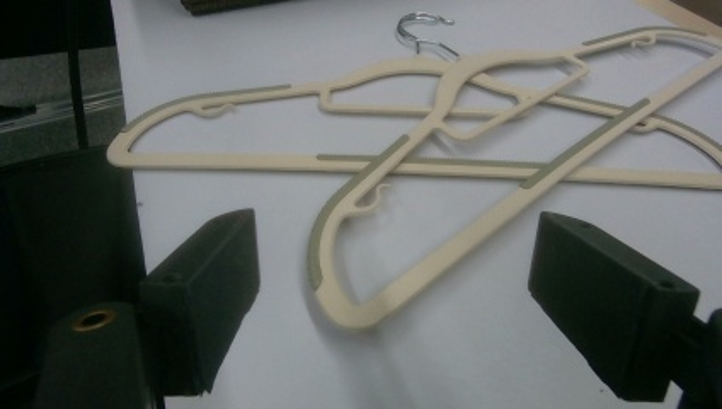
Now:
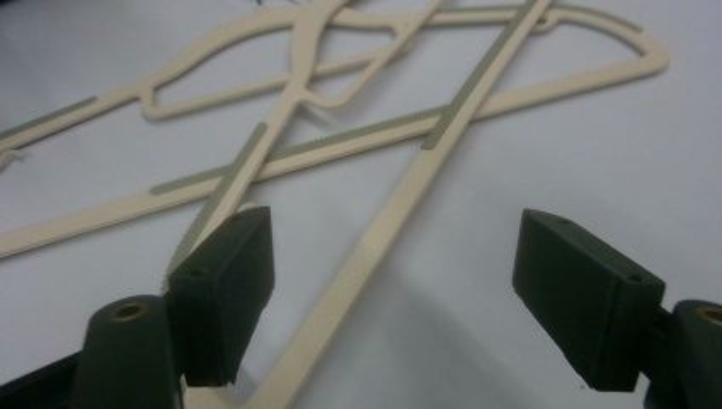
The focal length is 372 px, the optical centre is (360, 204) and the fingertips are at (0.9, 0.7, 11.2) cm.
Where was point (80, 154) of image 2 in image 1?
[272, 119]
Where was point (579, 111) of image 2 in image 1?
[655, 199]
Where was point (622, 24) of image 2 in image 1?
[714, 145]
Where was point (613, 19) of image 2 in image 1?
[707, 139]
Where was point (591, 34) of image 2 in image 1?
[683, 145]
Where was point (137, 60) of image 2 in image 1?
[322, 68]
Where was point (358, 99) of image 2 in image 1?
[479, 140]
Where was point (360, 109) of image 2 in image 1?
[478, 148]
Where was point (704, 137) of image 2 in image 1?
out of view
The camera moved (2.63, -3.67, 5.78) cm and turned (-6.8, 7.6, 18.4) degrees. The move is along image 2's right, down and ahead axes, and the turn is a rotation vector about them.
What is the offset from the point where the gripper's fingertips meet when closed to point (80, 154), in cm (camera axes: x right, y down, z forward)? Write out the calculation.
Same point in image 1: (272, 119)
Lens distortion: small
Corrected for the turn = (272, 119) rotated by (6.8, -7.6, -18.4) degrees = (183, 110)
Parallax in x = 183 − 80 = 103 px
Pixels from centre = 183 − 360 = -177 px
Depth = (focal length × move right − pixels from centre × move ahead) ÷ parallax = (372 × 2.63 − (-177) × 5.78) ÷ 103 = (978.36 − (-1023.06)) ÷ 103 = 2001.42 ÷ 103 = 19.4 cm
Right of the camera ≈ -14.8 cm
Down from the camera ≈ -2.6 cm
From the fingertips = (right, down, depth) − fingertips = (-14.8, -2.6, 19.4) − (0.9, 0.7, 11.2) = (-15.7, -3.3, 8.2) cm
Would the fingertips close on that exact spot? no
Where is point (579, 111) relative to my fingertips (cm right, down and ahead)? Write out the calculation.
Same point in image 1: (655, 199)
Lens distortion: small
Corrected for the turn = (655, 199) rotated by (6.8, -7.6, -18.4) degrees = (566, 78)
Parallax in y = 78 − 111 = -33 px
Pixels from centre = 78 − 204 = -126 px
Depth = (focal length × move down − pixels from centre × move ahead) ÷ parallax = (372 × (-3.67) − (-126) × 5.78) ÷ (-33) = (-1365.24 − (-728.28)) ÷ (-33) = -636.96 ÷ (-33) = 19.3 cm
Right of the camera = (x − centre x) × depth ÷ focal length = (579 − 360) × 19.3 ÷ 372 = 11.4 cm
Down from the camera = (y − centre y) × depth ÷ focal length = (111 − 204) × 19.3 ÷ 372 = -4.8 cm
From the fingertips = (right, down, depth) − fingertips = (11.4, -4.8, 19.3) − (0.9, 0.7, 11.2) = (10.5, -5.5, 8.1) cm
Would the fingertips close on that exact spot? no
